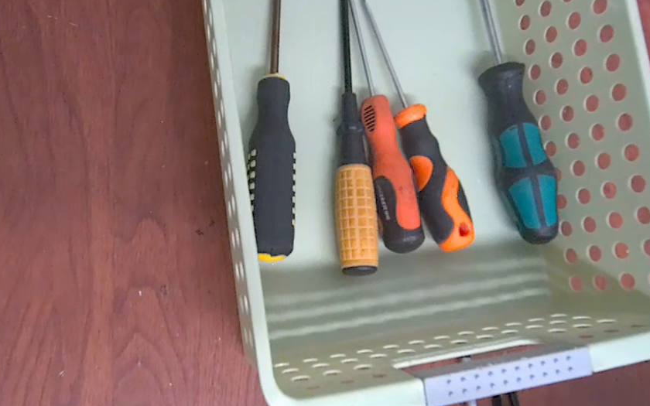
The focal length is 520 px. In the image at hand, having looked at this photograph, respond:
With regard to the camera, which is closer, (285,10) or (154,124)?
(154,124)

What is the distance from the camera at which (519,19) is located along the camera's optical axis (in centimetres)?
33.8

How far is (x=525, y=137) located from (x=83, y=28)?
25.4 cm

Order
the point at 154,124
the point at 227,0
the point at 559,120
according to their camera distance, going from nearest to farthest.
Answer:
the point at 154,124 < the point at 227,0 < the point at 559,120

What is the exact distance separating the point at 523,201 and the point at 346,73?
0.397 feet

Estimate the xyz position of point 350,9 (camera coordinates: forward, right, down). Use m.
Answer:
(0.318, 0.013, -0.108)

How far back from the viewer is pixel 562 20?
1.025 ft

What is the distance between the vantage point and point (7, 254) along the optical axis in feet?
0.787

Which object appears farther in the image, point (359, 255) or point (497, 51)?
point (497, 51)

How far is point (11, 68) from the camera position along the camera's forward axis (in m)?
0.253

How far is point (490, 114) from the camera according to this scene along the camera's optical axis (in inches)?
12.99

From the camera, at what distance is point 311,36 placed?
309 millimetres

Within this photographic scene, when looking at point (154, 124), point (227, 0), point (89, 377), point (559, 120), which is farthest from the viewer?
point (559, 120)

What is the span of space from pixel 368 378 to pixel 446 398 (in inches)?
1.21

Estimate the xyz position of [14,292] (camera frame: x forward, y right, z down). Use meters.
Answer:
(0.239, -0.154, 0.042)

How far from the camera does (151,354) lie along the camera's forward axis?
0.840 ft

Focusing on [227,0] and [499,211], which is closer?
[227,0]

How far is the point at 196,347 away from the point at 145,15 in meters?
0.173

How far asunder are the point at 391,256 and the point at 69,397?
0.603 feet

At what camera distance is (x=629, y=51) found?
0.279 meters

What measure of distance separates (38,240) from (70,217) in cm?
1.9

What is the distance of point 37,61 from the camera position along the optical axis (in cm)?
25.8

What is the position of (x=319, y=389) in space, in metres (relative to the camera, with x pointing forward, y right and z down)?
(0.211, -0.004, 0.070)
